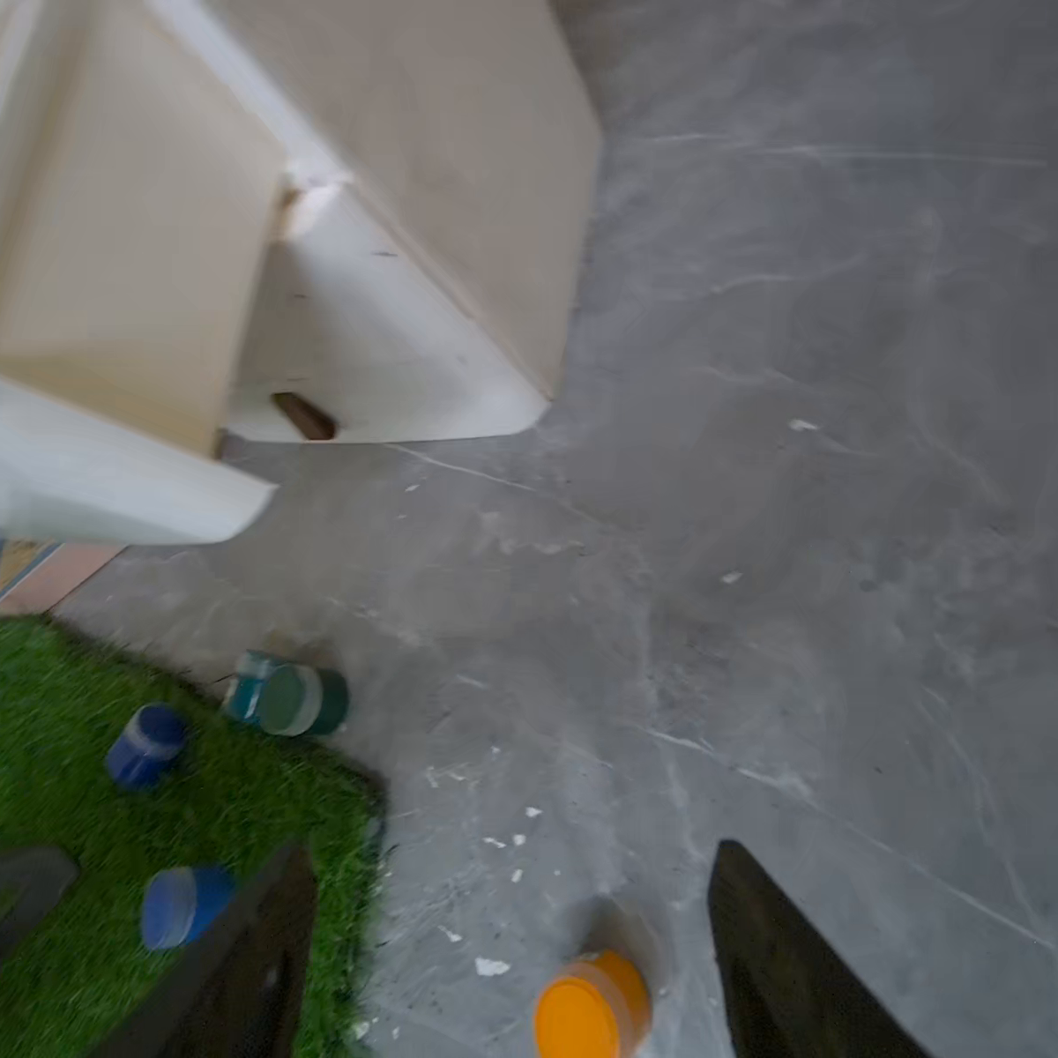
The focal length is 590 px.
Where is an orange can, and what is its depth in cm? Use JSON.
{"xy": [597, 1004], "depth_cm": 20.3}
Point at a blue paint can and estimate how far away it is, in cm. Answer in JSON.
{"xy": [144, 751], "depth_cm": 35.4}
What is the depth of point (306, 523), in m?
0.38
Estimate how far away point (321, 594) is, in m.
0.36
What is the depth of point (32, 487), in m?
0.16
